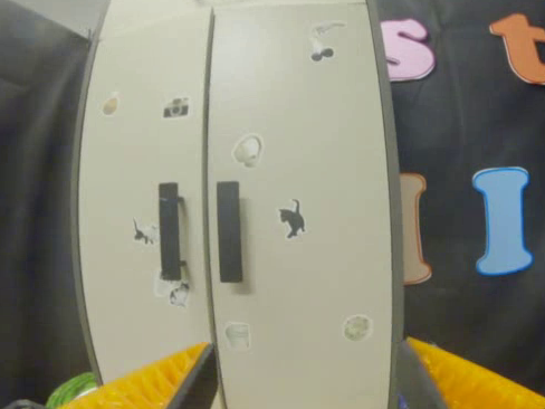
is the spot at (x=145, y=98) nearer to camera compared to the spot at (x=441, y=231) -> yes
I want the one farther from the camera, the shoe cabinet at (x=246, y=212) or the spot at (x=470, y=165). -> the spot at (x=470, y=165)
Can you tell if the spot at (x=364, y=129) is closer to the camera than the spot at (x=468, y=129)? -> yes
